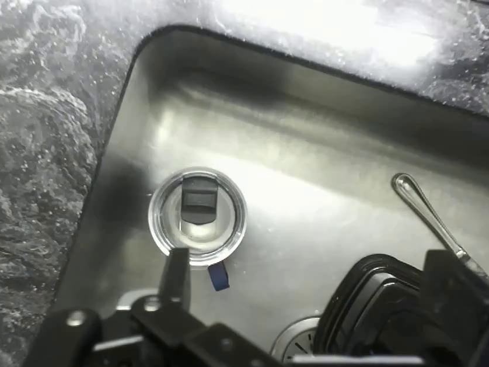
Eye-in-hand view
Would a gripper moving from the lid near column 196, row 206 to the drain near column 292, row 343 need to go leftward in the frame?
No
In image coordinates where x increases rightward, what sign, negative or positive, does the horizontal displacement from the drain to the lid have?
Negative
